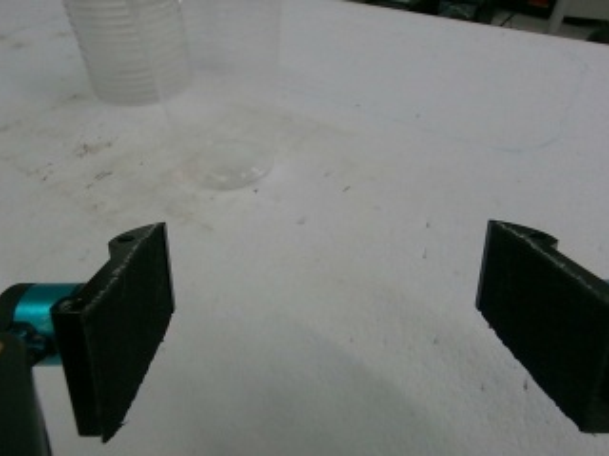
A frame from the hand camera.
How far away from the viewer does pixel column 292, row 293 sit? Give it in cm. 15.8 cm
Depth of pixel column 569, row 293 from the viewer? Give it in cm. 7.6 cm
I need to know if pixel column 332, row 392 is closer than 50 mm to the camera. no
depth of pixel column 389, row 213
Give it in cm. 19.2 cm
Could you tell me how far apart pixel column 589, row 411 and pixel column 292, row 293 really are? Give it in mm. 101 mm
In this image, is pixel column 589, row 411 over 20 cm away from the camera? no
